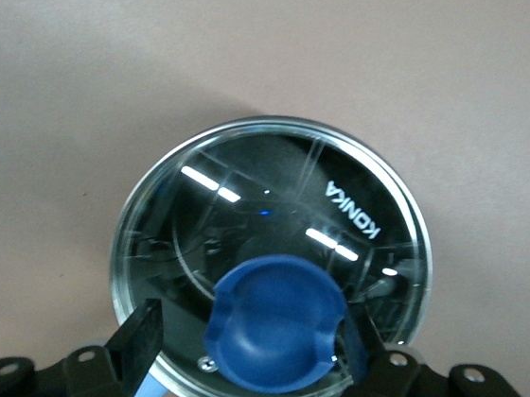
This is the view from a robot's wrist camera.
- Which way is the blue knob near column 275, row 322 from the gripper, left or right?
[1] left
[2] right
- 2
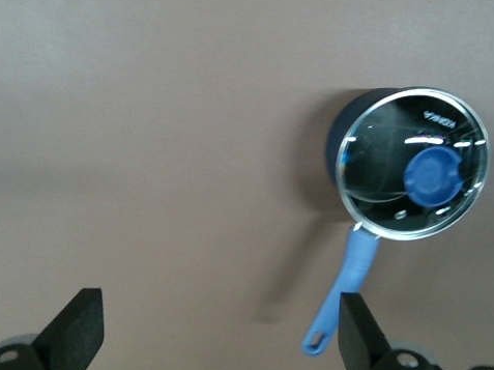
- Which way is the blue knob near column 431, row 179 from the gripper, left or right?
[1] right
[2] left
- 1
